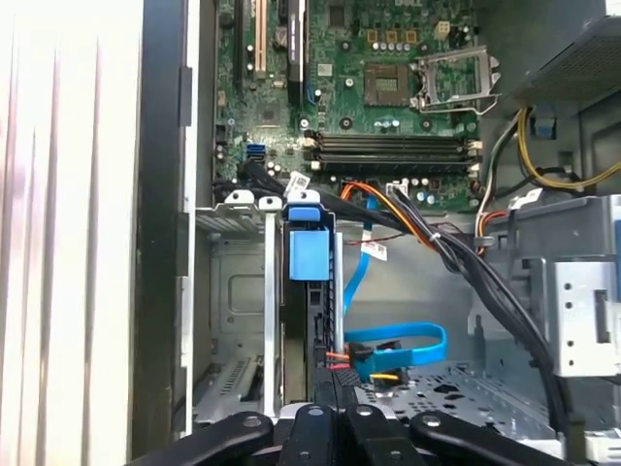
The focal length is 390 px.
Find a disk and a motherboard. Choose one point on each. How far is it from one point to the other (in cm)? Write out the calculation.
Disk: pixel (309, 292), depth ≈ 20.8 cm
Motherboard: pixel (369, 87), depth ≈ 35.7 cm
Gap in the image plane ≈ 17.9 cm
Depth gap = 35.7 - 20.8 = 14.9 cm
Straight-line distance = sqrt(gap in the image plane^2 + depth gap^2) = sqrt(17.9^2 + 14.9^2) = 23.3 cm
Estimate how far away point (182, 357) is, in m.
0.188
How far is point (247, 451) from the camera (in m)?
0.108
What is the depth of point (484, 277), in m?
0.260
